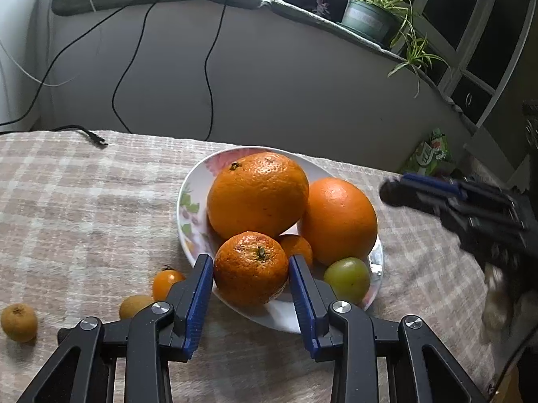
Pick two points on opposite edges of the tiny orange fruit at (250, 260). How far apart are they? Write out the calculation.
Real span ≈ 3.7 cm
Opposite edges: (250, 231), (250, 305)
Span in the image = 305 - 231 = 74 px
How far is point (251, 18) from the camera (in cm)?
38.6
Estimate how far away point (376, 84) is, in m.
0.549
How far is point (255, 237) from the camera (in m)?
0.122
